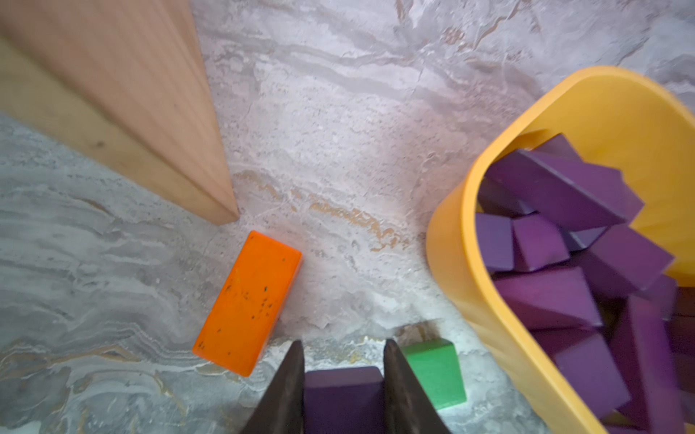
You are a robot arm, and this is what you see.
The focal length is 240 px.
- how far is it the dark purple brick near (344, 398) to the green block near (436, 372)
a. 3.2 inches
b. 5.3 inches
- a. 3.2 inches
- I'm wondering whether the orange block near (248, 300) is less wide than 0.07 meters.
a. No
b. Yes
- b. Yes
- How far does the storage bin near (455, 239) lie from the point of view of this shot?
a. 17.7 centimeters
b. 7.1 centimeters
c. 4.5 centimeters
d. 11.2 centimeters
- d. 11.2 centimeters
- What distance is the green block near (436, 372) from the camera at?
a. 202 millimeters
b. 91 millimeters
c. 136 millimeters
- c. 136 millimeters
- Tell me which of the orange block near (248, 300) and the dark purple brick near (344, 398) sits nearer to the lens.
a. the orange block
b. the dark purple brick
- b. the dark purple brick
